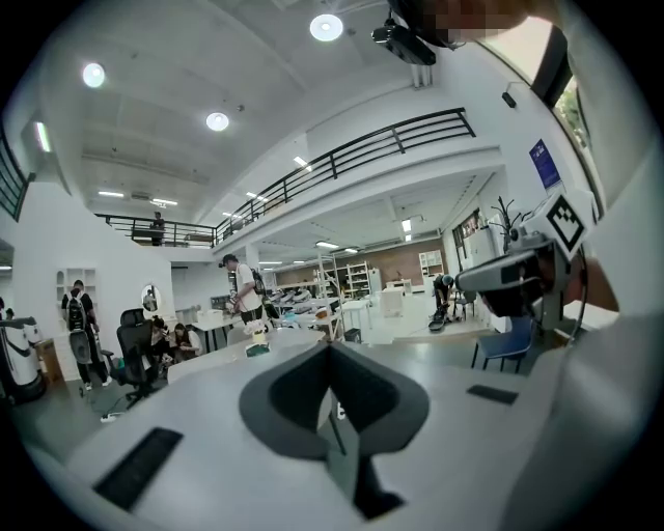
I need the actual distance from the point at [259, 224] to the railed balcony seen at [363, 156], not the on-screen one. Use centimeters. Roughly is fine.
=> 267 centimeters or so.
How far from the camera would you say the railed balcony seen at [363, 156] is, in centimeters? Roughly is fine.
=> That's 254 centimeters.
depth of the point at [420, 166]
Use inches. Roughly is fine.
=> Its depth is about 75 inches.
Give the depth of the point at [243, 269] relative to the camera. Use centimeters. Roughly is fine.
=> Its depth is about 220 centimeters.
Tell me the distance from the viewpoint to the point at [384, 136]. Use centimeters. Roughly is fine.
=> Roughly 232 centimeters from the viewpoint.
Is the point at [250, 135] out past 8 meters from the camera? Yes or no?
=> no
